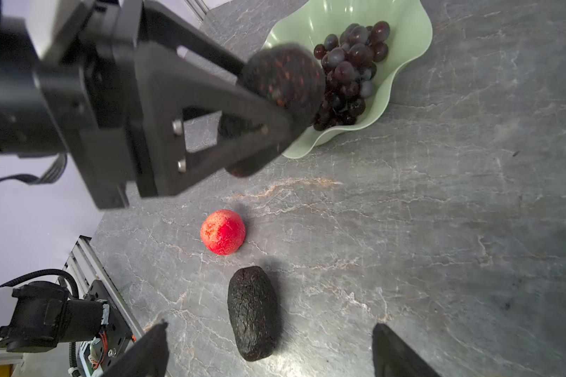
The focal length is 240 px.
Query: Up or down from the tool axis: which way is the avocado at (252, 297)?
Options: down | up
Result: down
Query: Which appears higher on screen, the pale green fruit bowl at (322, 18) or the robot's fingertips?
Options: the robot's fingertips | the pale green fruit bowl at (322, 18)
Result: the pale green fruit bowl at (322, 18)
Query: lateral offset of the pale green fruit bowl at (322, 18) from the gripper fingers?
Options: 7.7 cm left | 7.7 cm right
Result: 7.7 cm right
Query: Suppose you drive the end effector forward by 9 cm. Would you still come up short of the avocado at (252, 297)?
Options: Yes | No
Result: Yes
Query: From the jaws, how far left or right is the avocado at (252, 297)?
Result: 1.5 cm left
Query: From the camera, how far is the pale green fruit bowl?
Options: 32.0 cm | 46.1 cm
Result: 32.0 cm
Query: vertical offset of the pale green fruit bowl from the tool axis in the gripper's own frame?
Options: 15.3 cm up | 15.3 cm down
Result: 15.3 cm up
